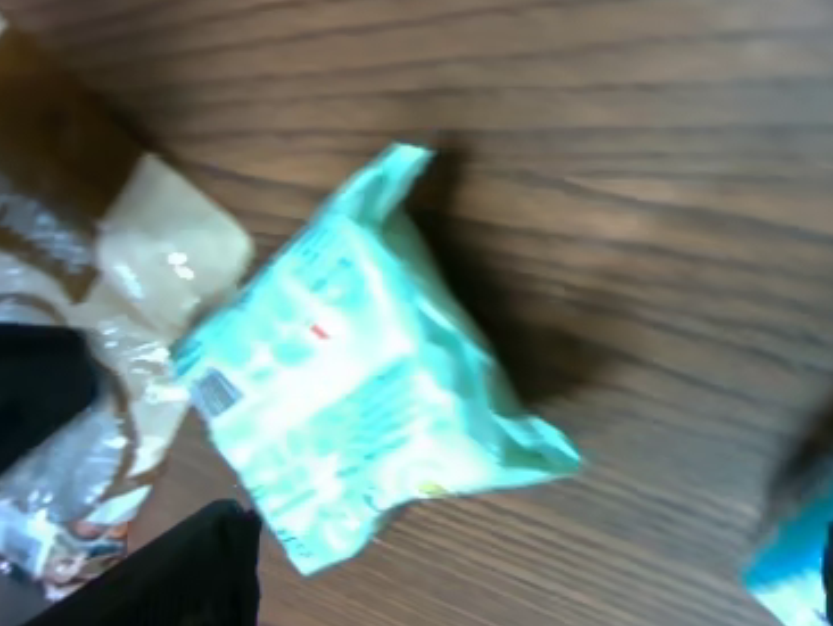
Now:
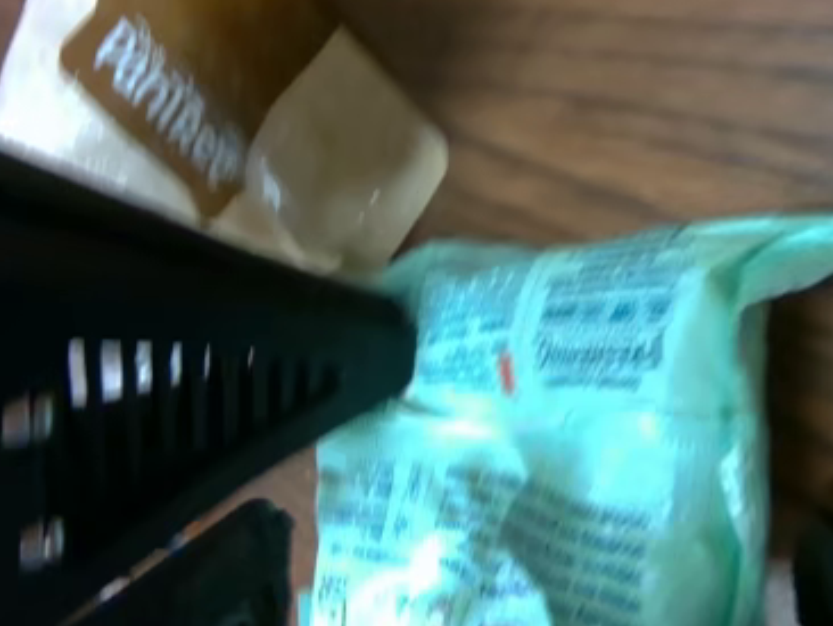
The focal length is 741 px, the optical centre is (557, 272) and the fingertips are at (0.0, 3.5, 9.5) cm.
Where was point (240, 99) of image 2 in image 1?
[78, 210]
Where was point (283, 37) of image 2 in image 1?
[104, 161]
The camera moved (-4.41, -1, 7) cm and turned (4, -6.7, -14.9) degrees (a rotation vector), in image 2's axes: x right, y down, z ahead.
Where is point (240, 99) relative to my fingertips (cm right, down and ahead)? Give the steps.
Same point in image 1: (78, 210)
Lens distortion: too large to triangulate
Depth by eye ≈ 17.8 cm
Right of the camera = (x − centre x) × depth / focal length = (240 − 557) × 17.8 / 741 = -7.6 cm
Down from the camera = (y − centre y) × depth / focal length = (99 − 272) × 17.8 / 741 = -4.2 cm
Offset = (right, down, depth) − fingertips = (-7.6, -4.2, 17.8) − (0.0, 3.5, 9.5) = (-7.6, -7.7, 8.3) cm
If I closed now, would that point be between the fingertips? no
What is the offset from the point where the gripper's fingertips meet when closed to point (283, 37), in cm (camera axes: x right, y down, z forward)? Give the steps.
Same point in image 1: (104, 161)
Lens distortion: too large to triangulate
Depth by eye ≈ 17.3 cm
Right of the camera = (x − centre x) × depth / focal length = (283 − 557) × 17.3 / 741 = -6.4 cm
Down from the camera = (y − centre y) × depth / focal length = (37 − 272) × 17.3 / 741 = -5.5 cm
Offset = (right, down, depth) − fingertips = (-6.4, -5.5, 17.3) − (0.0, 3.5, 9.5) = (-6.4, -9.0, 7.8) cm
If I closed now, would that point be between the fingertips? no
